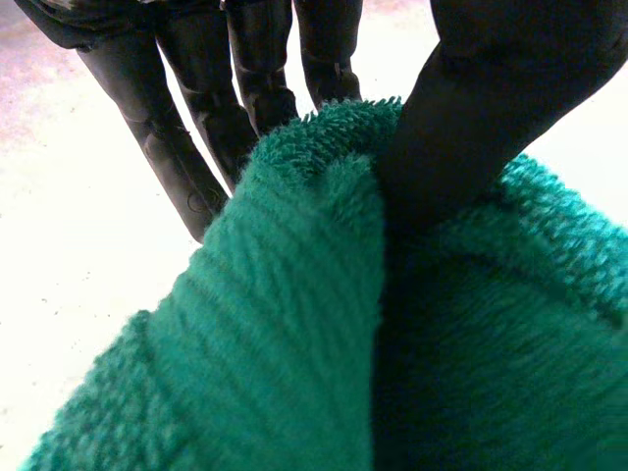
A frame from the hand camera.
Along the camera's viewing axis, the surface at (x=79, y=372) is 64 centimetres out.
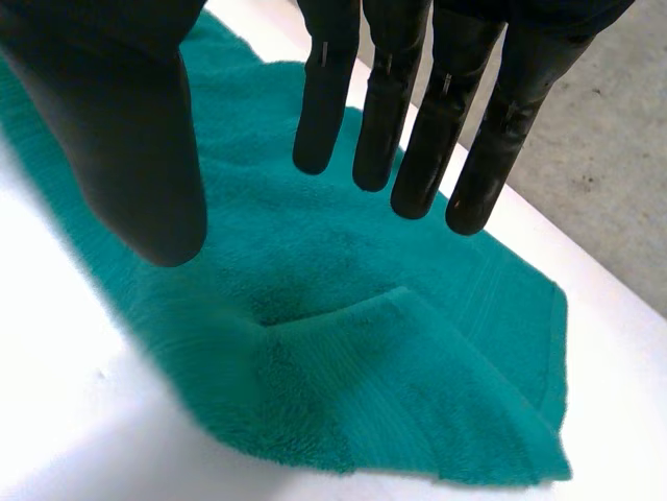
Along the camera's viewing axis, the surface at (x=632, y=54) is 51 centimetres out.
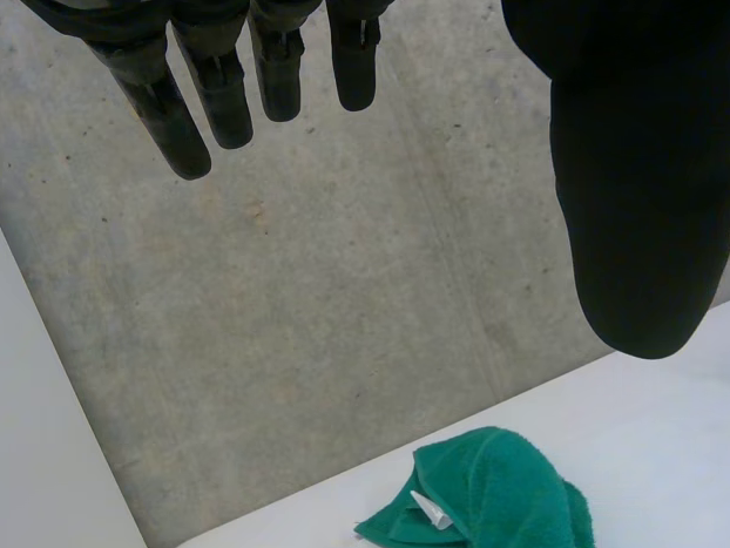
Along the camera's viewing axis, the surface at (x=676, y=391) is 57 centimetres out.
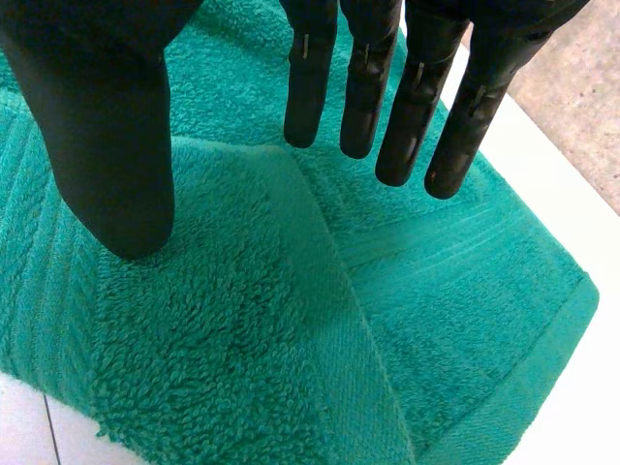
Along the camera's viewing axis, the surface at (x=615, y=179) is 43 centimetres out.
